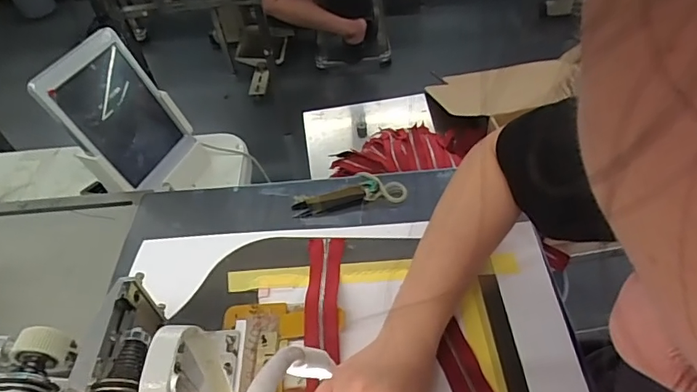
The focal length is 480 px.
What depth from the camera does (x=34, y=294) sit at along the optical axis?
1.783 ft

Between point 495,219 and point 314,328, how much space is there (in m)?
0.197

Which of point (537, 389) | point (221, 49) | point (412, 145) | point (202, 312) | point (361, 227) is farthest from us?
point (221, 49)

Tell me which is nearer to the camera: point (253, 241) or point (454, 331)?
point (454, 331)

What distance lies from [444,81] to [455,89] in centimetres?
3.3

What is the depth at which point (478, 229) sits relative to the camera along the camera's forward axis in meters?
0.437

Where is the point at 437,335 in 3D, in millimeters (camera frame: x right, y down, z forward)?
(77, 121, 415)

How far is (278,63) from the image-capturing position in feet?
7.520

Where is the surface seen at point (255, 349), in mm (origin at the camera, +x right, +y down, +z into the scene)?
(-85, 141, 441)

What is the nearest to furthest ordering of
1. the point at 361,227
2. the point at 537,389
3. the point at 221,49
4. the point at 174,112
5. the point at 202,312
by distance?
the point at 537,389 → the point at 202,312 → the point at 361,227 → the point at 174,112 → the point at 221,49

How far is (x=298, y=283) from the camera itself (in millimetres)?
495

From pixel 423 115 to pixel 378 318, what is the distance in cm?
71.7

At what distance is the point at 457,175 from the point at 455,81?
0.764 metres

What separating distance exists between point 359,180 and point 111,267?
1.010ft

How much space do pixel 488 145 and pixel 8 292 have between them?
1.813ft

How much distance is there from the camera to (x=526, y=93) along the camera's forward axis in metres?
1.246

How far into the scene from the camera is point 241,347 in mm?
443

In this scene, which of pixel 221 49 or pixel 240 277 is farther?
pixel 221 49

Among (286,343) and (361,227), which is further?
(361,227)

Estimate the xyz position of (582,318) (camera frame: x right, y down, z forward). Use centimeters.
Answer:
(50.8, 26.6, 104.1)

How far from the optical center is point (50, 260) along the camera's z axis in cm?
56.3

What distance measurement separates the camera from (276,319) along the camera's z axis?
0.459 metres

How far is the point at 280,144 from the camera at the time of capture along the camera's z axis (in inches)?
72.83
